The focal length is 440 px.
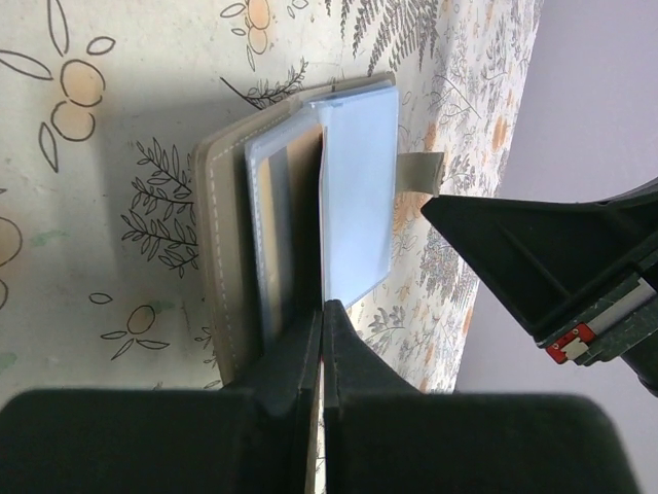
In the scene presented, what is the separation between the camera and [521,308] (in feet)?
0.68

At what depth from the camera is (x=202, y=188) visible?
9.4 cm

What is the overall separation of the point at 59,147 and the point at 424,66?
0.21 metres

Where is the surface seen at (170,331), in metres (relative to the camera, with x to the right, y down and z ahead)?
(-0.045, 0.024, 0.126)

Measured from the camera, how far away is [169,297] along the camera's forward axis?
0.403ft

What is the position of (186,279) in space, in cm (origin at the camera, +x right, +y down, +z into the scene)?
(-4.1, 0.9, 12.7)

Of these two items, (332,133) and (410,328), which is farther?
(410,328)

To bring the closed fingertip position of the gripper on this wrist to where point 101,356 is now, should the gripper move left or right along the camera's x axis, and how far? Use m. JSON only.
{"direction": "left", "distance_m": 0.054}

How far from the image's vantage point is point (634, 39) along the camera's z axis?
22.21 inches

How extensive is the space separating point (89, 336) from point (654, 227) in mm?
214

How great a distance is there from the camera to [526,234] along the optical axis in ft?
0.69

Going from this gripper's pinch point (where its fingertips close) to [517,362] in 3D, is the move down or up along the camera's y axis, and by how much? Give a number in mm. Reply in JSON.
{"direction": "down", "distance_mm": 145}

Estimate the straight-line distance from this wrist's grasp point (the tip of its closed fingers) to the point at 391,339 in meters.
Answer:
0.17

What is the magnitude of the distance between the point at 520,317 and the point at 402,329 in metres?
0.13

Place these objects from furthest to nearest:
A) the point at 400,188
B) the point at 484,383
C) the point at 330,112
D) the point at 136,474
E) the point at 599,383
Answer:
the point at 484,383
the point at 599,383
the point at 400,188
the point at 330,112
the point at 136,474

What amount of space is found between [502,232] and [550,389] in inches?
19.59

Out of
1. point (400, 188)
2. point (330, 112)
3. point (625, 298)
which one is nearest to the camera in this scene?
point (330, 112)

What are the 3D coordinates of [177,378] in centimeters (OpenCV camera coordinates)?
(-4.6, 3.9, 13.2)

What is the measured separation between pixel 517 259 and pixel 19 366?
7.73 inches

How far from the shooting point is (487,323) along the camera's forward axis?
2.108 feet

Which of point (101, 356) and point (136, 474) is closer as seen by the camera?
point (136, 474)

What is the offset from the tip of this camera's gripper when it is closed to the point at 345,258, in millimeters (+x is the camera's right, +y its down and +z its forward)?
(9, -15, 42)

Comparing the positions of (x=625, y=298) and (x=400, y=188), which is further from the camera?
(x=400, y=188)

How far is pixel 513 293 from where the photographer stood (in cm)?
21.0

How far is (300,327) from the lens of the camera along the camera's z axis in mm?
113

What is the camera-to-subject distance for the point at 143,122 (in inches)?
4.12
